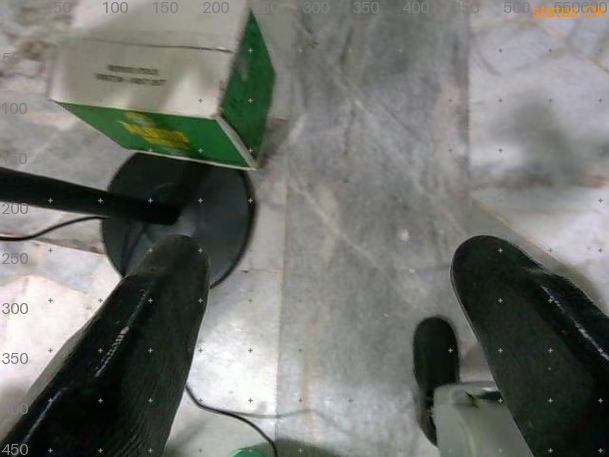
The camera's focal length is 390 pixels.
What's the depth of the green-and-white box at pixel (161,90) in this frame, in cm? 56.9
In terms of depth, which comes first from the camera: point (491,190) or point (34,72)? point (491,190)
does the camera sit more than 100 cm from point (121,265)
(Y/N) N
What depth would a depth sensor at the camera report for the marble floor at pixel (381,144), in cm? 71.3
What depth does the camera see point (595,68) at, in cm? 67.2
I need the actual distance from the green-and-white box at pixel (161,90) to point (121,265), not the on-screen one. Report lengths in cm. 36.3
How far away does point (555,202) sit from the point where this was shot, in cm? 65.6
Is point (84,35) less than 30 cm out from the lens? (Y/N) N
